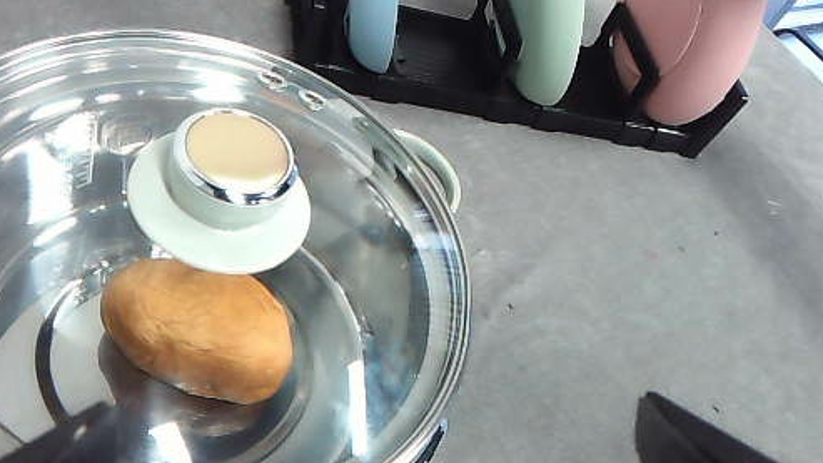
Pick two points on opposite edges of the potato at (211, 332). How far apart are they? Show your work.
True size ≈ 9.0 cm
Edges: (101, 309), (292, 350)
Apparent size = √((292 - 101)² + (350 - 309)²) = 195 px
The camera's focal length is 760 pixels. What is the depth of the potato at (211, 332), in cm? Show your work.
Depth = focal length × true size / apparent size = 760 × 9.0 / 195 = 35.1 cm
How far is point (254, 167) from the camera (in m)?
0.279
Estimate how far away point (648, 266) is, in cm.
63.1
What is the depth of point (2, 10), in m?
0.563
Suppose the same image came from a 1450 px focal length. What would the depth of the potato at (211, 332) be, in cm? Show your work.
Depth = focal length × true size / apparent size = 1450 × 9.0 / 195 = 66.9 cm
